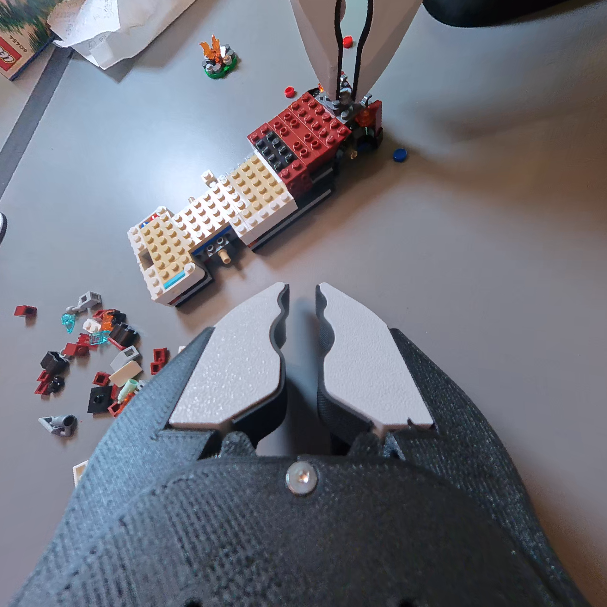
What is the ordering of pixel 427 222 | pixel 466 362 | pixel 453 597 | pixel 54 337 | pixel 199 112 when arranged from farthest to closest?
pixel 199 112 > pixel 54 337 > pixel 427 222 > pixel 466 362 > pixel 453 597

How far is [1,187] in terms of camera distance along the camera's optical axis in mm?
282

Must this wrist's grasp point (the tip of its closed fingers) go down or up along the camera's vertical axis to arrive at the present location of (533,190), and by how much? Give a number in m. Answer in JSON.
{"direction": "up", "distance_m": 0.052}

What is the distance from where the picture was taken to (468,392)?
0.119 metres

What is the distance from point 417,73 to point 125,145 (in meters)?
0.259

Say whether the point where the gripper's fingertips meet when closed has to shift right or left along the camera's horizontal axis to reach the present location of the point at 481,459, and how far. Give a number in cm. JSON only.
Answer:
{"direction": "right", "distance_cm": 4.0}

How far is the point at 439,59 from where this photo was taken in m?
0.175

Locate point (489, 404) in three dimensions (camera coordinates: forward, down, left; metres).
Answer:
(0.116, 0.046, -0.085)

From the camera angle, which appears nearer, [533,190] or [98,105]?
[533,190]

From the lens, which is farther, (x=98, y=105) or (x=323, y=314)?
(x=98, y=105)

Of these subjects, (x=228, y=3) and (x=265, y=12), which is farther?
(x=228, y=3)

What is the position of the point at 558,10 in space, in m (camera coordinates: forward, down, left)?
(0.161, -0.185, -0.161)

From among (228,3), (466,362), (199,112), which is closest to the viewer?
(466,362)

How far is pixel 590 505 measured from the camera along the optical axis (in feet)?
0.323

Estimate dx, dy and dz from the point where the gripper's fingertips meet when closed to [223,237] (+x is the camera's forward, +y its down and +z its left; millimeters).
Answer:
(19, -33, 51)

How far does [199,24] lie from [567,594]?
43.7cm

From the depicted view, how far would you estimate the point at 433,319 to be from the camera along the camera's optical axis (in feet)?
0.432

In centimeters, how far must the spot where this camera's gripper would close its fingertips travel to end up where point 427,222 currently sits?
8.1

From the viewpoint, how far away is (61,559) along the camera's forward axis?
0.043m

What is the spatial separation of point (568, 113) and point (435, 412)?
7.55 inches

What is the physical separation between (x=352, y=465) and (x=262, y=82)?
0.921 feet

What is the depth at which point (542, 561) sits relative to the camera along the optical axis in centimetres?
4.3

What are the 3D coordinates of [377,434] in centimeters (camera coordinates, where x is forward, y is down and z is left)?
(6.2, 3.2, -1.8)

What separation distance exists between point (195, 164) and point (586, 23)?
272mm

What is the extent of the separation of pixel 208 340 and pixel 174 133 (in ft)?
0.766

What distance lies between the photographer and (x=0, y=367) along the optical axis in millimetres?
203

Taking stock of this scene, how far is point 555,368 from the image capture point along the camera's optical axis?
0.113 m
